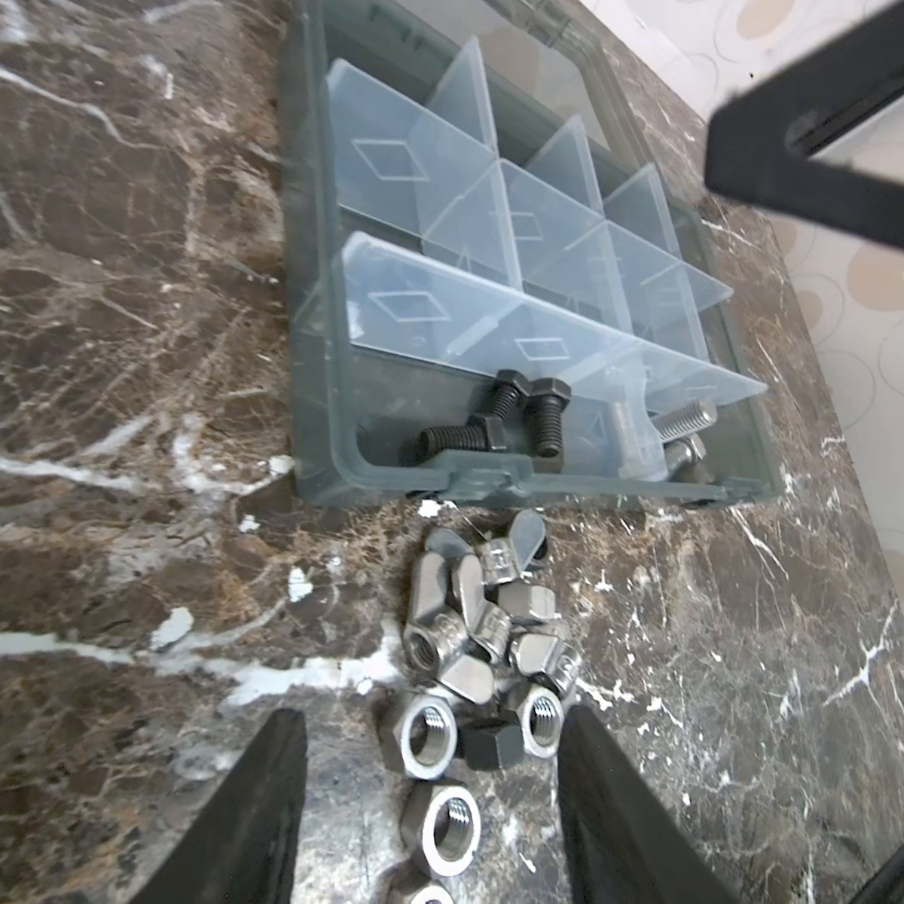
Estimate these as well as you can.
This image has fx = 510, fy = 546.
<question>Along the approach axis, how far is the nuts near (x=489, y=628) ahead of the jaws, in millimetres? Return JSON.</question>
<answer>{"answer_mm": 83}</answer>
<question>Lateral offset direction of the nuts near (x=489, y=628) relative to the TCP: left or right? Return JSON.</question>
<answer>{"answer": "right"}</answer>
